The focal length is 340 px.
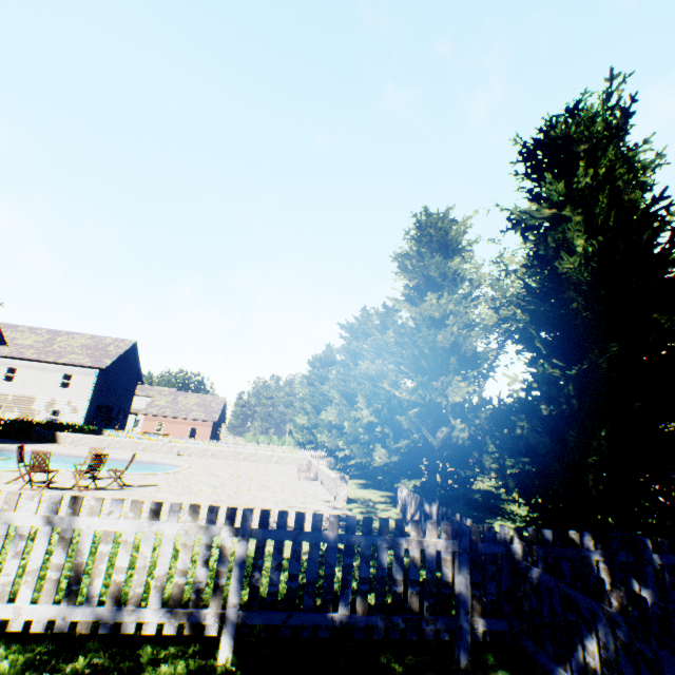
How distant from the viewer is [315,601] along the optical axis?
4848mm

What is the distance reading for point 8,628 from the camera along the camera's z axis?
330 centimetres

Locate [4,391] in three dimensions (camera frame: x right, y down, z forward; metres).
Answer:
(-31.95, 5.22, 32.41)

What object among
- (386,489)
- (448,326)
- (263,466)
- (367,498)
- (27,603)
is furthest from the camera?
(263,466)

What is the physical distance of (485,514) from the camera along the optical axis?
1412 centimetres

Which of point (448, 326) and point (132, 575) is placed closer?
point (132, 575)

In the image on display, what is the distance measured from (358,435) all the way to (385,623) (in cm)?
1428

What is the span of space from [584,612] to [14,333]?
50696 mm

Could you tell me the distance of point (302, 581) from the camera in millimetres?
5539

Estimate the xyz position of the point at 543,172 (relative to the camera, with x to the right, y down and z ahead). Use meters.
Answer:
(5.83, -4.67, 9.55)

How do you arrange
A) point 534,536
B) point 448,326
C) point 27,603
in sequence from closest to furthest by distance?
point 27,603, point 534,536, point 448,326

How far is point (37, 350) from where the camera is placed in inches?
1371

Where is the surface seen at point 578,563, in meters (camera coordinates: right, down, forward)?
(3.17, 2.98, 4.44)

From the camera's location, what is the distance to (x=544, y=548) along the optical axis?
14.4ft

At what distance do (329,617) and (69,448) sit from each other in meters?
25.9

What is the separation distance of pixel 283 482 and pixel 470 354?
10887mm

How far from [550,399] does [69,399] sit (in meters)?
40.6

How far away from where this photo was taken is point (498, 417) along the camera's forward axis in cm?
807

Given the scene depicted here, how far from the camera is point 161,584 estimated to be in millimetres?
3604

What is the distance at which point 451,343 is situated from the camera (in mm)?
13844

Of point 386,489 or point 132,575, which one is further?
point 386,489

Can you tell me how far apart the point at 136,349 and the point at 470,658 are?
45.2 m

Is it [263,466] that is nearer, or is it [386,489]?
[386,489]
